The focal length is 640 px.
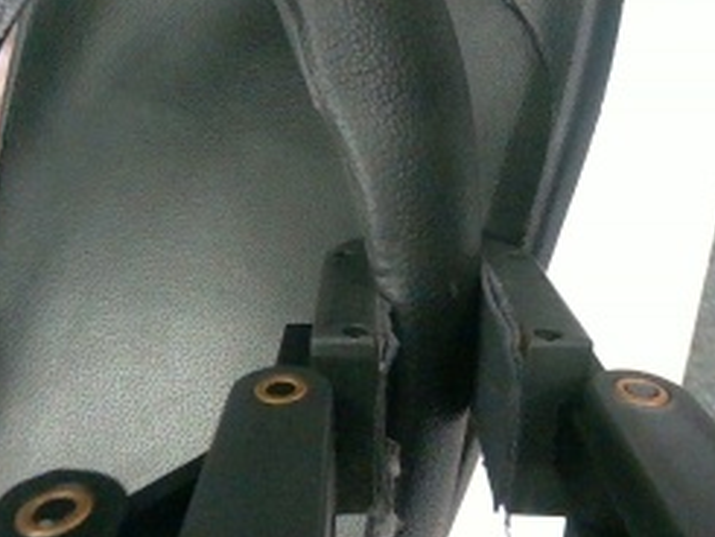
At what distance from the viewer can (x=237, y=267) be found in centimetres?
11.3

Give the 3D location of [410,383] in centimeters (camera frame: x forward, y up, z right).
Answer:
(8.7, -1.6, 0.7)

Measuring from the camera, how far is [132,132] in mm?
112

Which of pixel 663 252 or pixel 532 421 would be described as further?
pixel 663 252

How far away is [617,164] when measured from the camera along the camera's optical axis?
1.061ft

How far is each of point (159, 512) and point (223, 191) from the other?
6.1 centimetres

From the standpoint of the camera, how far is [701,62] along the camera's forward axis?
1.099 ft

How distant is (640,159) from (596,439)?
293 millimetres

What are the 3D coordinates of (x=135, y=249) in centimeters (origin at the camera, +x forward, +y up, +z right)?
(11.5, 0.3, -4.0)

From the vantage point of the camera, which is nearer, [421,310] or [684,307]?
[421,310]

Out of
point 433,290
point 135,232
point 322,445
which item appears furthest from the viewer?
point 135,232

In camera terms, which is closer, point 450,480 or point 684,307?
point 450,480

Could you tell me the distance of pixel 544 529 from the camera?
1.020 ft

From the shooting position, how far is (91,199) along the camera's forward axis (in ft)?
0.376

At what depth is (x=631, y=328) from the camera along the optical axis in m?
0.330

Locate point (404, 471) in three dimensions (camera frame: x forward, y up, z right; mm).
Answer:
(90, -29, 7)

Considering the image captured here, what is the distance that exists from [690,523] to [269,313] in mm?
75

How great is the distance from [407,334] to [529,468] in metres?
0.023

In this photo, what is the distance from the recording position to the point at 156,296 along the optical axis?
0.116m

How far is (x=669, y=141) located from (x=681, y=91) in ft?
0.090

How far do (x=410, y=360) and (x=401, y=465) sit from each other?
0.016 metres

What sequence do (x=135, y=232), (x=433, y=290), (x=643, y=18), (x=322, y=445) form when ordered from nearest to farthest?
(x=322, y=445), (x=433, y=290), (x=135, y=232), (x=643, y=18)

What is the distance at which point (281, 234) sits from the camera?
110 mm
